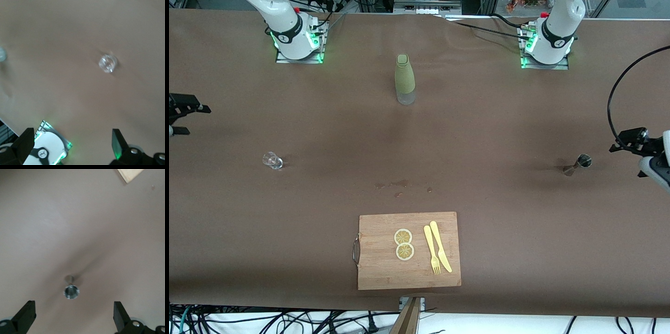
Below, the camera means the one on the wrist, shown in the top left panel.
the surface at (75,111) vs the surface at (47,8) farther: The surface at (75,111)
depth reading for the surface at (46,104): 639mm
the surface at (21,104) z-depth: 716mm
